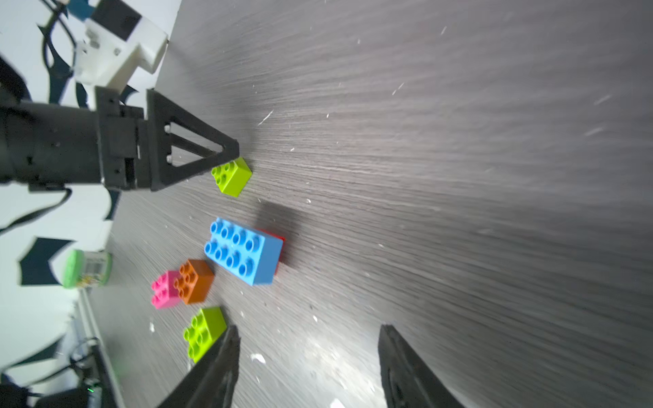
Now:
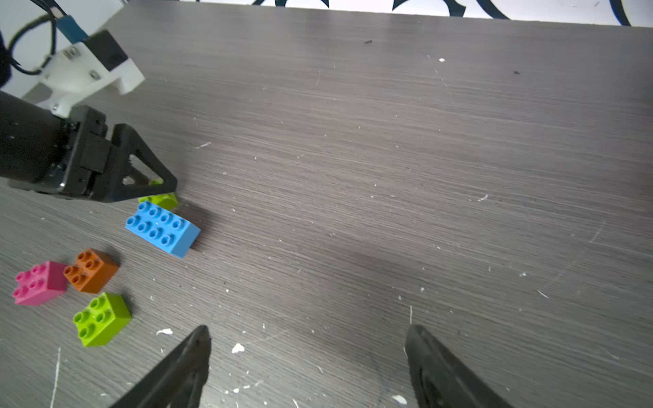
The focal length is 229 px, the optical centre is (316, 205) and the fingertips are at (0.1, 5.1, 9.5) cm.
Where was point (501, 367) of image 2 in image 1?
out of view
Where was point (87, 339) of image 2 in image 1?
[195, 357]
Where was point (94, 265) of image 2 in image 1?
[191, 278]
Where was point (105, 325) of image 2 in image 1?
[205, 346]
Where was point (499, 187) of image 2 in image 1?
out of view
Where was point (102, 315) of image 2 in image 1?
[200, 335]
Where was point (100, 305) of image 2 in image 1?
[199, 323]
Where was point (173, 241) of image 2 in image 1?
[252, 269]
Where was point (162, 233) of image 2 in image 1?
[239, 259]
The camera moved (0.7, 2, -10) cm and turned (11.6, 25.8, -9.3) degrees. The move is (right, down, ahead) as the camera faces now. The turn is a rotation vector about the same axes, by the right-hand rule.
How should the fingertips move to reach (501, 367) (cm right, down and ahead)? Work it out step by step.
In image 1: out of view, so can't triangulate
Depth by eye ≈ 17.0 cm
Right of the camera ≈ 13.8 cm
Down from the camera ≈ 11.3 cm
Offset = (right, down, depth) − fingertips = (13.8, 11.3, 17.0) − (0.1, 5.1, 9.5) = (13.7, 6.2, 7.5) cm
Is that point where the fingertips would close? no
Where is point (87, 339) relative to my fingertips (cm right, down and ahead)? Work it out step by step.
In image 1: (195, 357)
Lens distortion: small
With the camera's turn undone = (195, 357) rotated by (-11.6, -25.8, 9.3) degrees = (-128, 517)
Shift in x = -128 − 87 = -215 px
Pixels from centre = -128 − 316 = -444 px
Depth = (focal length × move right − pixels from centre × move ahead) / shift = (229 × 0.7 − (-444) × (-10)) / (-215) = (160.3 − 4440) / (-215) = -4279.7 / (-215) = 19.9 cm
Right of the camera ≈ -20.0 cm
Down from the camera ≈ 10.9 cm
Offset = (right, down, depth) − fingertips = (-20.0, 10.9, 19.9) − (0.1, 5.1, 9.5) = (-20.1, 5.8, 10.4) cm
Is that point where the fingertips would close? no
